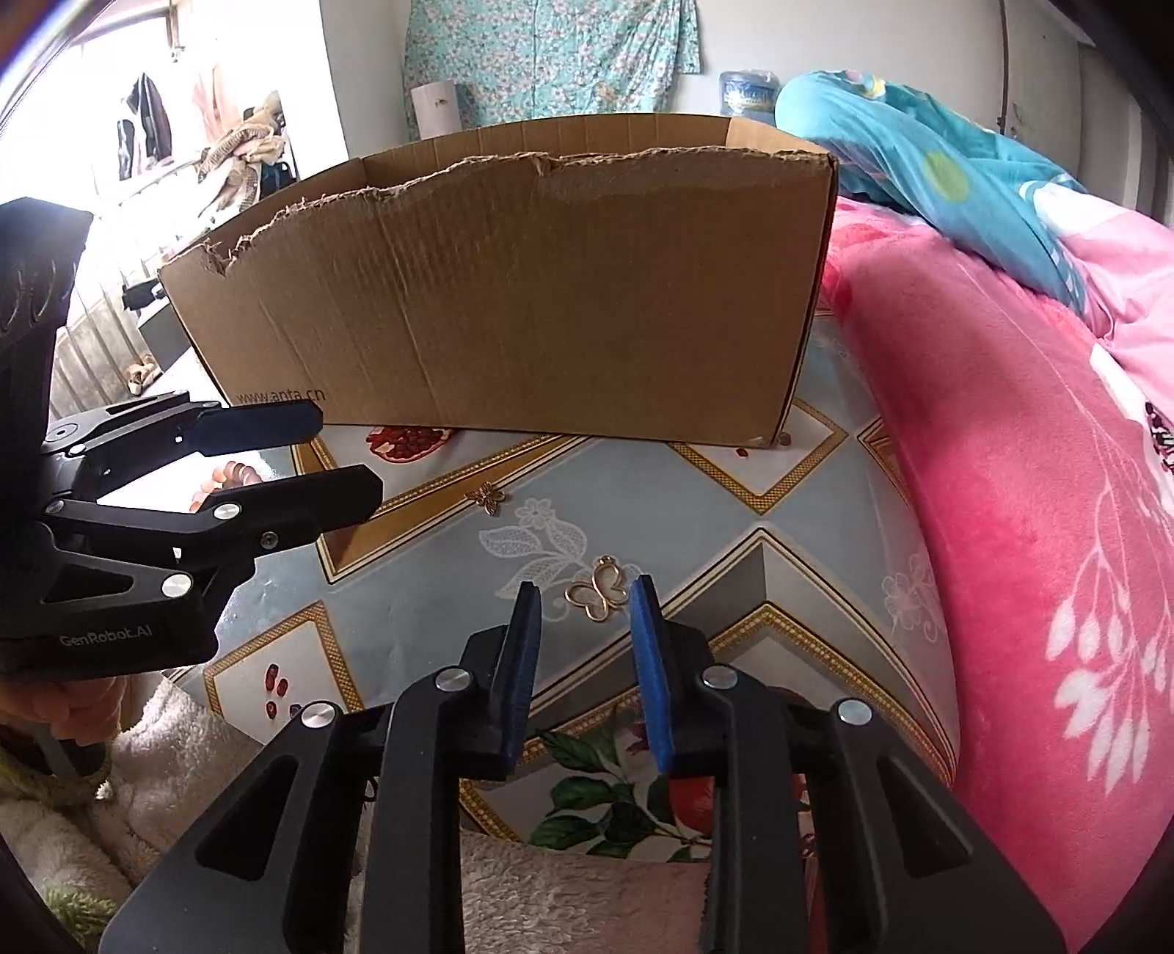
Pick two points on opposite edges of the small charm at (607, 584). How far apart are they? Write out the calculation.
Actual size ≈ 1.7 cm
Edge pixels: (582, 608), (622, 571)
Size in pixels = sqrt((622 - 582)^2 + (608 - 571)^2) = 54 px
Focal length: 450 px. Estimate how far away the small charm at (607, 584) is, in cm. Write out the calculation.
Depth = focal length * actual size / size in pixels = 450 * 1.7 / 54 = 14.2 cm
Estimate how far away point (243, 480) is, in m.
0.181
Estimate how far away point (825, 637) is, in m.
0.117
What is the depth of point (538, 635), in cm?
10.5
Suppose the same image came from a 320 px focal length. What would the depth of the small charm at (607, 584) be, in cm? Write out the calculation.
Depth = focal length * actual size / size in pixels = 320 * 1.7 / 54 = 10.1 cm
